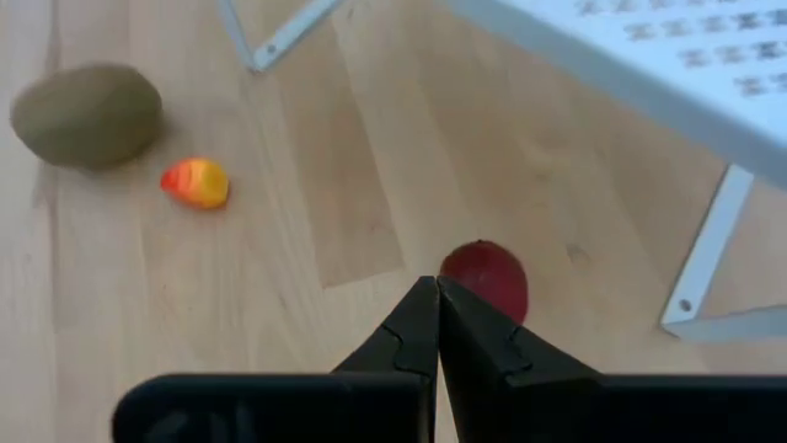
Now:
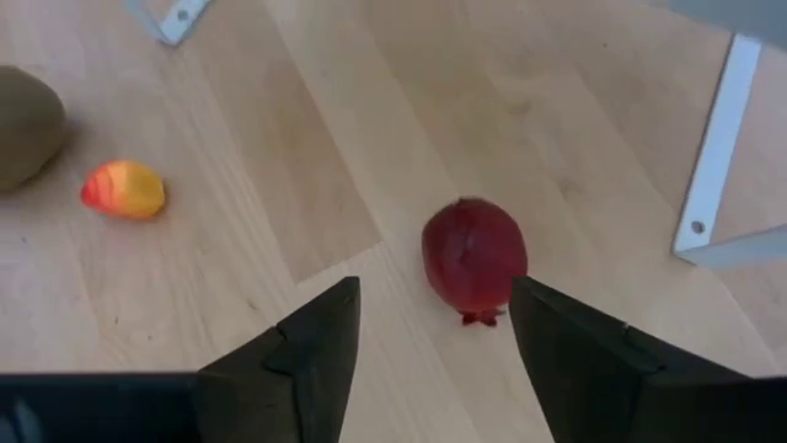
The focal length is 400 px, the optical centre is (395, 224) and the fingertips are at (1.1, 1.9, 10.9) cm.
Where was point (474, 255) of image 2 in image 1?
[483, 291]
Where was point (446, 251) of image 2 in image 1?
[461, 282]
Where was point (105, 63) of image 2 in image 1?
[202, 78]
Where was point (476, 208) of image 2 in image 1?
[492, 250]
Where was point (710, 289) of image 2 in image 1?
[687, 362]
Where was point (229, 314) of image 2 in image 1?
[261, 305]
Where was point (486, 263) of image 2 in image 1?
[493, 299]
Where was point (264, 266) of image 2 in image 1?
[299, 269]
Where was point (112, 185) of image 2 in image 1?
[191, 176]
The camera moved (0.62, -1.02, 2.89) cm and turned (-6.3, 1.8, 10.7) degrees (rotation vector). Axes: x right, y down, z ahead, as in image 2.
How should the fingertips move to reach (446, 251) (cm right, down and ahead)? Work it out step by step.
Match in image 1: (461, 282)
Lens distortion: small
Without the rotation = (461, 282) rotated by (6.3, -1.8, -10.7) degrees = (453, 226)
Disparity in y = 226 - 251 = -25 px
Pixels from centre = 226 - 224 = 2 px
Depth = (focal length × move down - pixels from centre × move ahead) / disparity = (400 × (-1.02) - 2 × 2.89) / (-25) = (-408 - 5.78) / (-25) = -413.78 / (-25) = 16.6 cm
Right of the camera = (x - centre x) × depth / focal length = (446 - 395) × 16.6 / 400 = 2.1 cm
Down from the camera = (y - centre y) × depth / focal length = (251 - 224) × 16.6 / 400 = 1.1 cm
From the fingertips = (right, down, depth) - fingertips = (2.1, 1.1, 16.6) - (1.1, 1.9, 10.9) = (1.0, -0.8, 5.7) cm
Between the fingers? no
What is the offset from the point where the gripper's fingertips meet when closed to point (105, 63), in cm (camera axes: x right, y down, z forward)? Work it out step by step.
Match in image 1: (202, 78)
Lens distortion: small
Without the rotation = (202, 78) rotated by (6.3, -1.8, -10.7) degrees = (148, 66)
Disparity in x = 148 - 105 = 43 px
Pixels from centre = 148 - 395 = -247 px
Depth = (focal length × move right - pixels from centre × move ahead) / disparity = (400 × 0.62 - (-247) × 2.89) / 43 = (248 - (-713.83)) / 43 = 961.83 / 43 = 22.4 cm
Right of the camera ≈ -16.5 cm
Down from the camera ≈ -9.1 cm
From the fingertips = (right, down, depth) - fingertips = (-16.5, -9.1, 22.4) - (1.1, 1.9, 10.9) = (-17.6, -11.0, 11.5) cm
Between the fingers? no
